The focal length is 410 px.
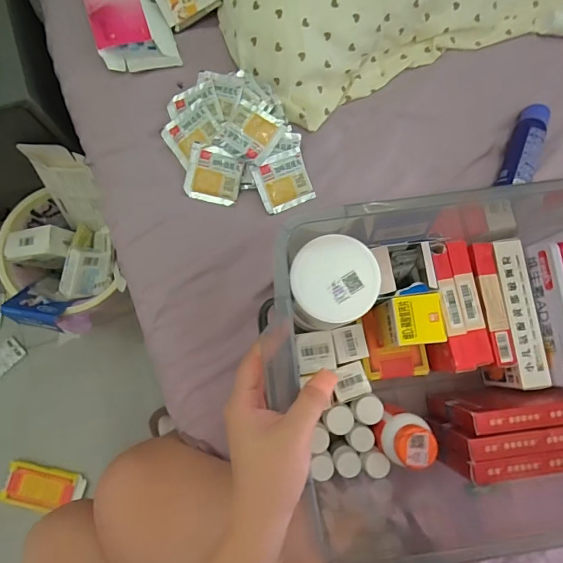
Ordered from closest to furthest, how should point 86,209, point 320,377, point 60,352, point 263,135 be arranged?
point 320,377
point 263,135
point 86,209
point 60,352

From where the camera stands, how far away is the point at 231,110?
0.508 metres

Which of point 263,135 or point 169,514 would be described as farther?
point 263,135

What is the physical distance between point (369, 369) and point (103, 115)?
1.486 ft

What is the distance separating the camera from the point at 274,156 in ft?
1.657

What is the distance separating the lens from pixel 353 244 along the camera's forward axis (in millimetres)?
353

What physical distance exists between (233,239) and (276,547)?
12.93 inches

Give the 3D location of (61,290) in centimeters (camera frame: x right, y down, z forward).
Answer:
(-37.1, 1.5, 69.1)

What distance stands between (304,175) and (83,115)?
29.0 cm

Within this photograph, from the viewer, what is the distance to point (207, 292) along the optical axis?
49.0 cm

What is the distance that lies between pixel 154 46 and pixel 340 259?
0.398 m

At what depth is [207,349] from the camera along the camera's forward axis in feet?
1.577

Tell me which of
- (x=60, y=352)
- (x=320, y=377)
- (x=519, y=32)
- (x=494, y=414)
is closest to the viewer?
(x=320, y=377)

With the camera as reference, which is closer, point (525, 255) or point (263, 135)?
point (525, 255)

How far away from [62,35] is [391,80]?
43.3 cm

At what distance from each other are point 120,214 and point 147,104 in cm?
14.8

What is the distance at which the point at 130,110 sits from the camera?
520mm

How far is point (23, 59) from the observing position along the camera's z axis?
517 millimetres

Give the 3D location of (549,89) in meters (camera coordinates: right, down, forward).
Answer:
(0.373, -0.268, 0.572)

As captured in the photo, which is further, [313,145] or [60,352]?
[60,352]

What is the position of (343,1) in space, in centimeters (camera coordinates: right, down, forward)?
(7.5, -33.8, 49.6)

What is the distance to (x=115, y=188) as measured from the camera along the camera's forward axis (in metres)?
0.508

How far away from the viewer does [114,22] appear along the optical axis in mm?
517
